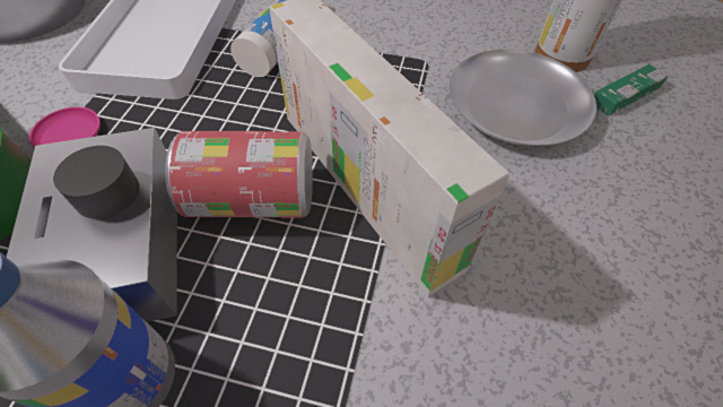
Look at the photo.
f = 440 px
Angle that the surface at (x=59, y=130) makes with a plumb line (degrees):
90 degrees
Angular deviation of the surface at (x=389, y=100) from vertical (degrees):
90 degrees
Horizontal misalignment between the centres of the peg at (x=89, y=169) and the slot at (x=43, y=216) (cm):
4.5 cm
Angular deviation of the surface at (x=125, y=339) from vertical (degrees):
0 degrees
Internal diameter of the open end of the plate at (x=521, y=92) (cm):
15.4 cm
